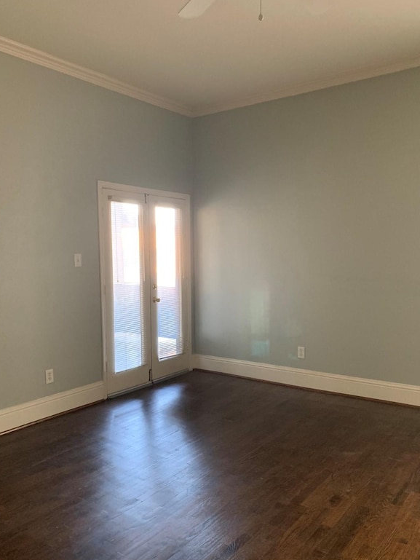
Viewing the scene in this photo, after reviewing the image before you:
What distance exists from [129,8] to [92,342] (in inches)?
106

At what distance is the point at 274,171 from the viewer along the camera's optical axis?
4.68m

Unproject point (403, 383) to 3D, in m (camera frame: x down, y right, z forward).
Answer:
(0.93, 1.73, 4.00)

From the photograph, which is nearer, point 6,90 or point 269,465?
point 269,465

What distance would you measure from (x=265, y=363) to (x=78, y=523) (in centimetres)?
283

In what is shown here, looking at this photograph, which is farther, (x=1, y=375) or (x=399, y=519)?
(x=1, y=375)

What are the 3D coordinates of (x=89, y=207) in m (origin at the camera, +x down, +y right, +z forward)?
(-0.66, -1.09, 4.10)

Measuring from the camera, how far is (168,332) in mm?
4965

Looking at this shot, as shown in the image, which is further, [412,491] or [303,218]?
[303,218]

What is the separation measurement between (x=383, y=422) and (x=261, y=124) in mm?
3132

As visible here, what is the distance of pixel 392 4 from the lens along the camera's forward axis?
9.86 feet

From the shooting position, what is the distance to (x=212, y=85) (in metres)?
4.42

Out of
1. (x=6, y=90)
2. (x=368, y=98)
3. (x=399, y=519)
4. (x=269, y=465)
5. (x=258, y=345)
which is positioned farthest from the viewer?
(x=258, y=345)

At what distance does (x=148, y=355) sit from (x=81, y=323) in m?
0.90

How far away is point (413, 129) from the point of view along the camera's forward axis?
3889 millimetres

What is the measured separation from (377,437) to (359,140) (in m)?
2.59

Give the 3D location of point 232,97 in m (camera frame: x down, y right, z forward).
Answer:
(-1.92, 0.24, 4.76)

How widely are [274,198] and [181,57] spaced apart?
164 centimetres

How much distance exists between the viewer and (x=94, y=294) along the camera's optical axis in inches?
163

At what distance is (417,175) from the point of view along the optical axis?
3.88m

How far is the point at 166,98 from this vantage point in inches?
188

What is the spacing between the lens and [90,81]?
4071 mm

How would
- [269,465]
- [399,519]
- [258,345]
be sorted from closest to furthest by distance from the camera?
[399,519] → [269,465] → [258,345]
